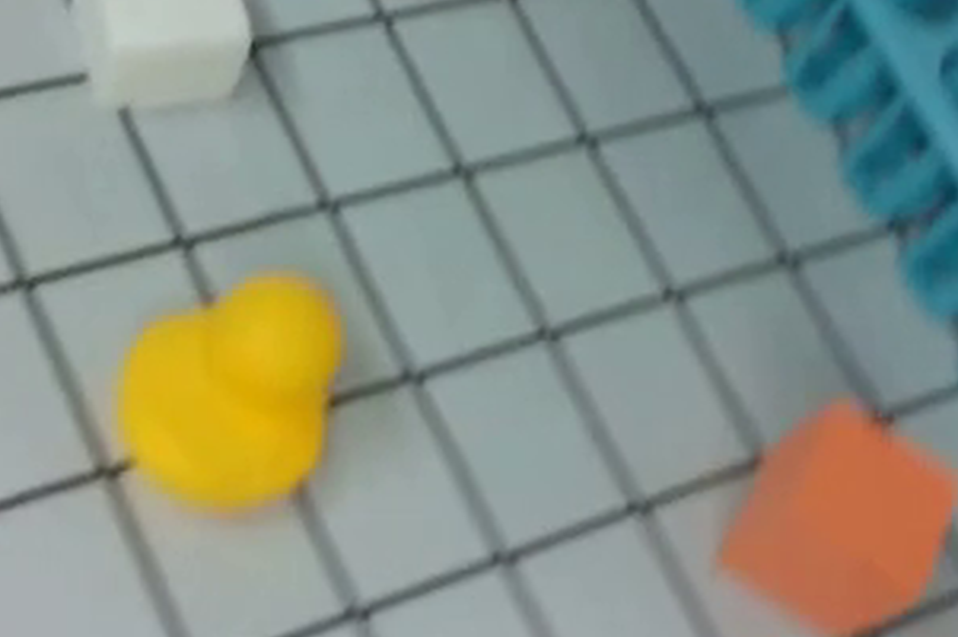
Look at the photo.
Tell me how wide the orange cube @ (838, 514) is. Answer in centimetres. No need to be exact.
About 5 centimetres.
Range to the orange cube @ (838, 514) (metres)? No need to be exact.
About 0.43 metres.
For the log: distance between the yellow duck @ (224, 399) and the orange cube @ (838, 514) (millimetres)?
About 139 millimetres.
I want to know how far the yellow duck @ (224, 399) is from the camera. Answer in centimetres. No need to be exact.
About 41 centimetres.
